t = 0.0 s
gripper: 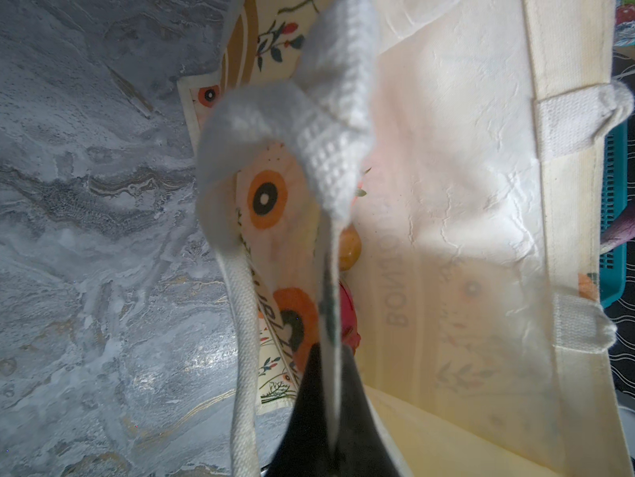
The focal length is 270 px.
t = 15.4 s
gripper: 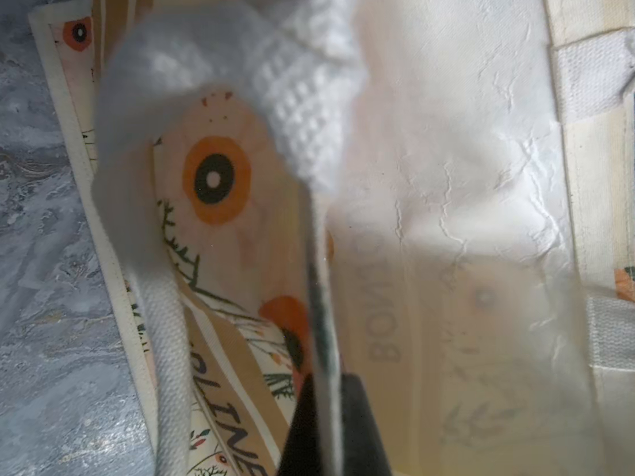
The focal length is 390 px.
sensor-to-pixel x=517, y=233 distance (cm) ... 25.1
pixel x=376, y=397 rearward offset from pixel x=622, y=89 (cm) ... 11.1
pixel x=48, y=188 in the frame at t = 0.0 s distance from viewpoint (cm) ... 25.3
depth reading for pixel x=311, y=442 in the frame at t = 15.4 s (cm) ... 7.2
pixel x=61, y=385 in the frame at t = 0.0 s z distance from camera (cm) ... 26.6
